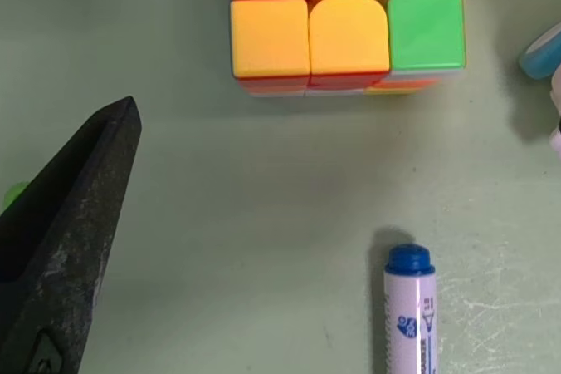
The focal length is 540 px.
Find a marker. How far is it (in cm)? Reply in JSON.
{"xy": [407, 271], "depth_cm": 16.4}
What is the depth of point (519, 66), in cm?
18.3
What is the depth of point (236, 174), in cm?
17.9
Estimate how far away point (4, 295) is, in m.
0.070
